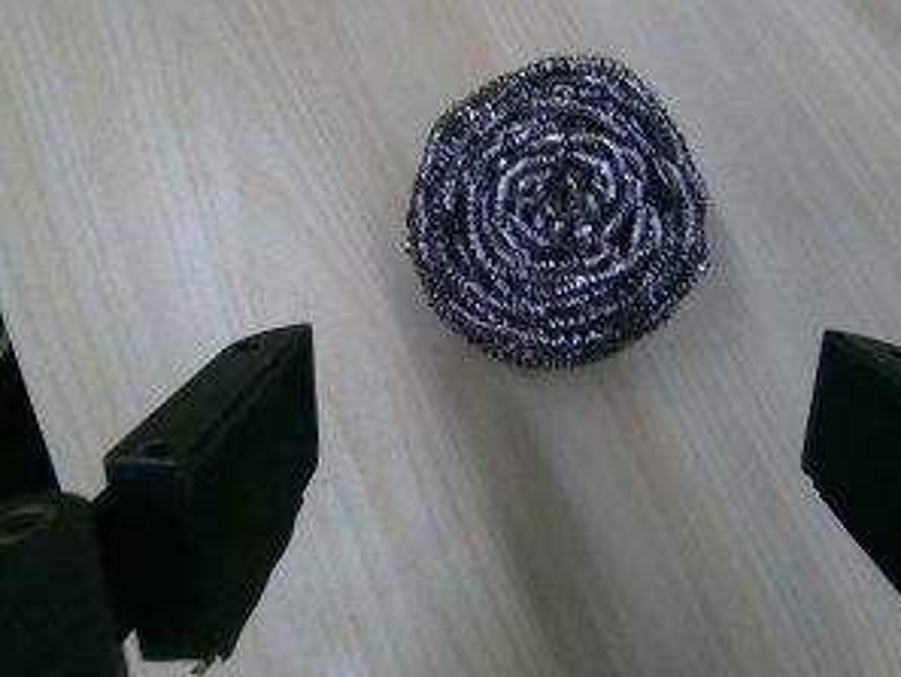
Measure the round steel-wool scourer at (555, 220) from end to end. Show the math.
True span ≈ 5.5 cm
Edge pixels: (492, 83), (616, 350)
Span in pixels = √((616 − 492)² + (350 − 83)²) = 294 px
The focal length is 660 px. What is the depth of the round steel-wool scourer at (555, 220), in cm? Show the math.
Depth = focal length × true span ÷ span in pixels = 660 × 5.5 ÷ 294 = 12.3 cm
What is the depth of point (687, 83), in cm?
16.0
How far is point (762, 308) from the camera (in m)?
0.15
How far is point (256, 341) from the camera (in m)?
0.09
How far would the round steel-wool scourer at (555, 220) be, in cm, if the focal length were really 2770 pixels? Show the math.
Depth = focal length × true span ÷ span in pixels = 2770 × 5.5 ÷ 294 = 51.8 cm
